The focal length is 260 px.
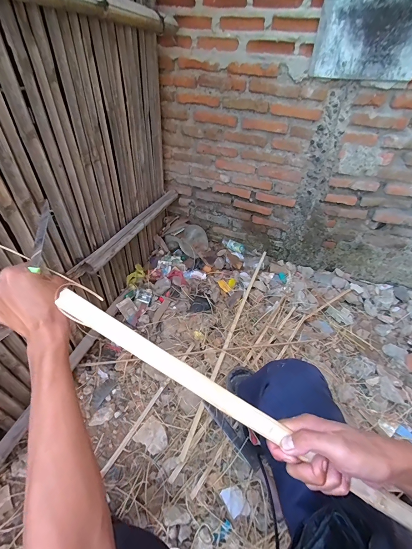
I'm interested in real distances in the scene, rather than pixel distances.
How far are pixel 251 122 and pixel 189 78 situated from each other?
36.5 cm

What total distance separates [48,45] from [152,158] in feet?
2.14

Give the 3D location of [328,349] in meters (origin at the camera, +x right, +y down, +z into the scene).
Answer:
(0.571, 0.350, 1.226)

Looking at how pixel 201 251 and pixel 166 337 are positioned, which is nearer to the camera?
pixel 166 337

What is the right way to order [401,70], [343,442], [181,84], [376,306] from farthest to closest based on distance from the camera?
[376,306] > [181,84] > [401,70] > [343,442]

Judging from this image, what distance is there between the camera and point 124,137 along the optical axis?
3.533 feet

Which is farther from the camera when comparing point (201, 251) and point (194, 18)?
point (201, 251)

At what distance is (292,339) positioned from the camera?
120.4 centimetres

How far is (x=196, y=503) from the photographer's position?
2.577 ft

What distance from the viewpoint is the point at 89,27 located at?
0.80 metres

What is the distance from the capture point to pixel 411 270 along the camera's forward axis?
1.51 metres

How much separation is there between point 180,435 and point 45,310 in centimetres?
78.1

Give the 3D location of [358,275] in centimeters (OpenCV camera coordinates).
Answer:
(92.1, 0.3, 158.5)

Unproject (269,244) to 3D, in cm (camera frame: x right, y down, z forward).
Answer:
(39.1, -18.3, 161.4)

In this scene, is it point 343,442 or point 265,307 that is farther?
point 265,307

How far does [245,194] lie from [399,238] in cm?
86.4

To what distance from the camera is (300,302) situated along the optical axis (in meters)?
1.39

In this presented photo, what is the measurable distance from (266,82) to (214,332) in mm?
1125

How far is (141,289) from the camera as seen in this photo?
1336 millimetres

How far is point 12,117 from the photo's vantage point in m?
0.66

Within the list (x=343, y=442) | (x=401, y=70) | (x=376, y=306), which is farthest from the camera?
(x=376, y=306)

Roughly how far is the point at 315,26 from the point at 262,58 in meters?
0.21

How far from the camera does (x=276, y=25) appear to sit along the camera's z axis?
1.05 meters
